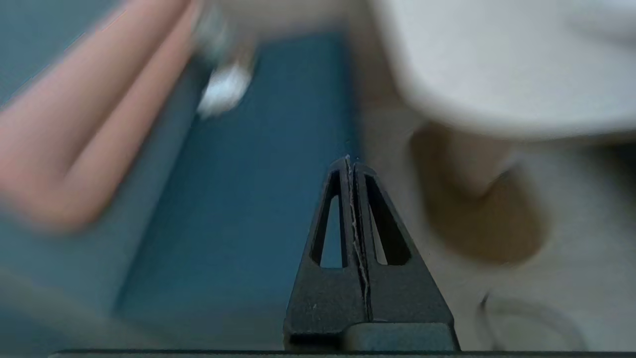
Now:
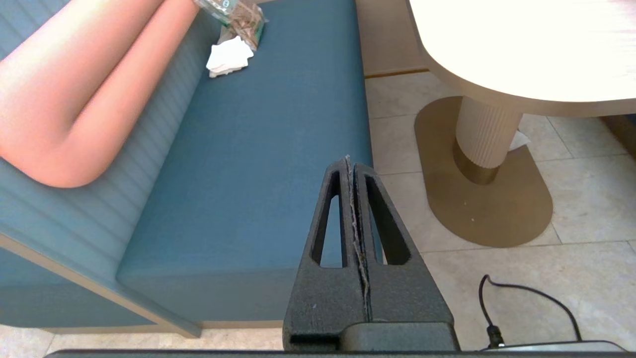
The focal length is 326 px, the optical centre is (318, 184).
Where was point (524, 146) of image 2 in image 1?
[512, 167]
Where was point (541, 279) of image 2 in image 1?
[542, 299]
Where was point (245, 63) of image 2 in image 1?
[237, 103]
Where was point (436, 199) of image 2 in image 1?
[430, 224]
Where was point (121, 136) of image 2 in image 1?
[118, 176]
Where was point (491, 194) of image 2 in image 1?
[485, 216]
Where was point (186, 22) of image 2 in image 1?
[180, 65]
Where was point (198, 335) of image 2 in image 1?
out of view
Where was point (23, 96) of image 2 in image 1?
[24, 142]
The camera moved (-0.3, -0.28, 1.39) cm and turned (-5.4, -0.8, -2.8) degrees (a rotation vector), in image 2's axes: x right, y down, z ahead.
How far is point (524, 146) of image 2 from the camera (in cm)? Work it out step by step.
Match in image 1: (512, 167)
Lens distortion: small
With the camera's turn undone = (512, 167) rotated by (5.4, 0.8, 2.8) degrees = (521, 146)
Disparity in x = 521 - 524 = -3 px, too small to triangulate
Estimated depth ≈ 121.3 cm
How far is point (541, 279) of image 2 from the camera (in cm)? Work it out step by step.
Match in image 1: (542, 299)
Lens distortion: small
With the camera's turn undone = (542, 299) rotated by (5.4, 0.8, 2.8) degrees = (537, 277)
Disparity in x = 537 - 541 = -4 px, too small to triangulate
Estimated depth ≈ 92.5 cm
